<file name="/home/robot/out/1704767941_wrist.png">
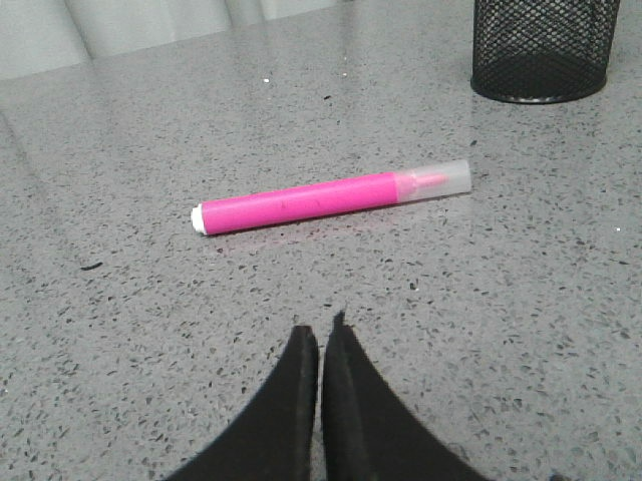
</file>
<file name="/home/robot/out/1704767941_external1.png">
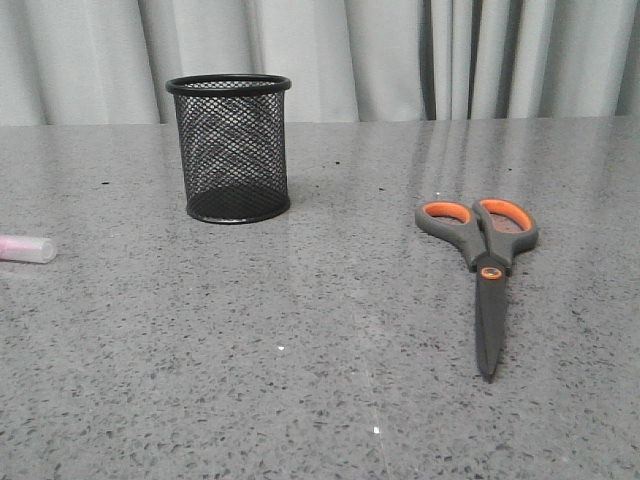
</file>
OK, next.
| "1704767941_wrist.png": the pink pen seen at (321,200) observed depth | 22.9 centimetres. |
